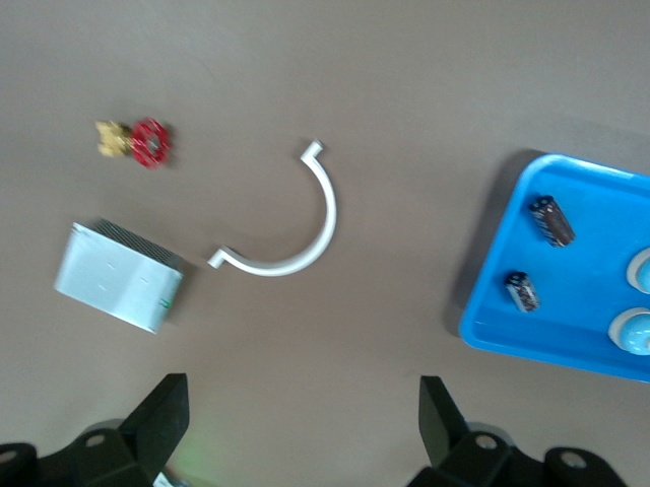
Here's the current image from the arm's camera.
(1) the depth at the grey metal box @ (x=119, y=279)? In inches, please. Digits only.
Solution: 18.7
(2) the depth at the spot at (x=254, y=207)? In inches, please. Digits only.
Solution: 19.0
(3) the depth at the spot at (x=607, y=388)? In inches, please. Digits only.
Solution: 23.2
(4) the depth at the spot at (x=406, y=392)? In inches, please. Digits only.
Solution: 23.0
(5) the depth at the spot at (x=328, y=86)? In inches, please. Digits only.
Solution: 17.2
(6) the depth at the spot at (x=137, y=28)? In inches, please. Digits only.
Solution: 16.3
